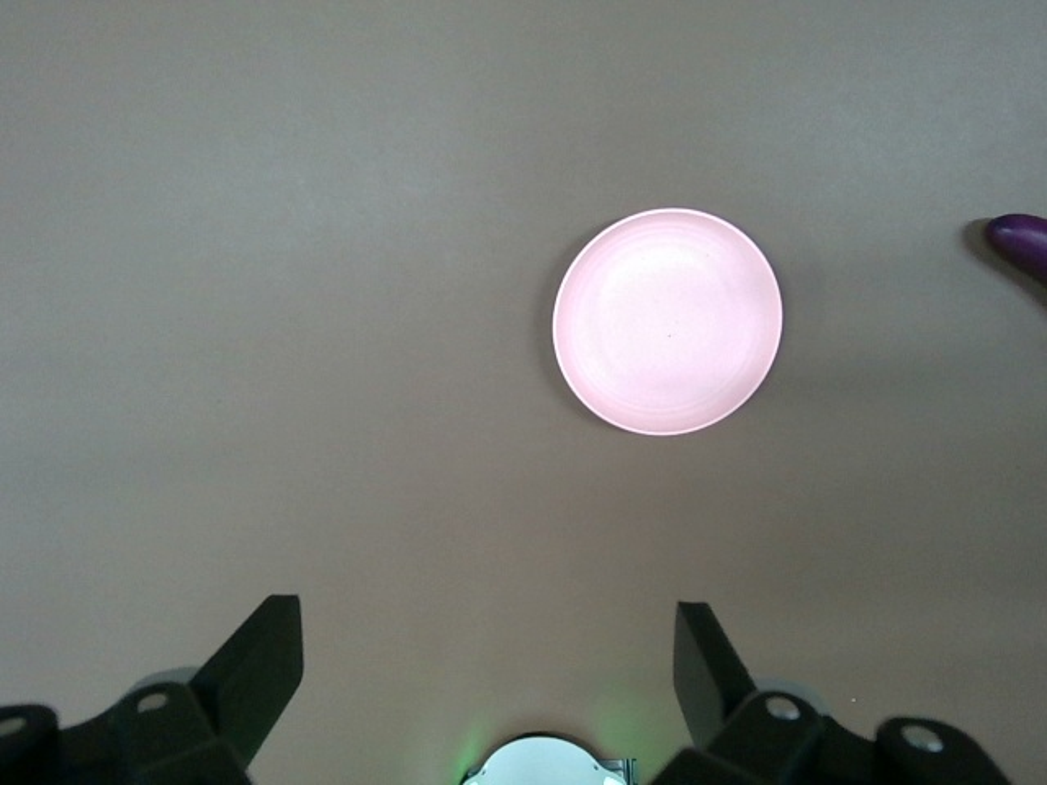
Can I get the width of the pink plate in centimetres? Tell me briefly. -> Width-wise, the pink plate comes in at 19.9 cm.
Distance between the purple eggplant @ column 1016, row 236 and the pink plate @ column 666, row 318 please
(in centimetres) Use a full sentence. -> The distance separating the purple eggplant @ column 1016, row 236 and the pink plate @ column 666, row 318 is roughly 28.6 cm.
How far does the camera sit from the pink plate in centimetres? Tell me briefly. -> The pink plate sits 56.8 cm from the camera.
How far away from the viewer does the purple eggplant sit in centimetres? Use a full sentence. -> From the lens, the purple eggplant is about 51.2 cm away.
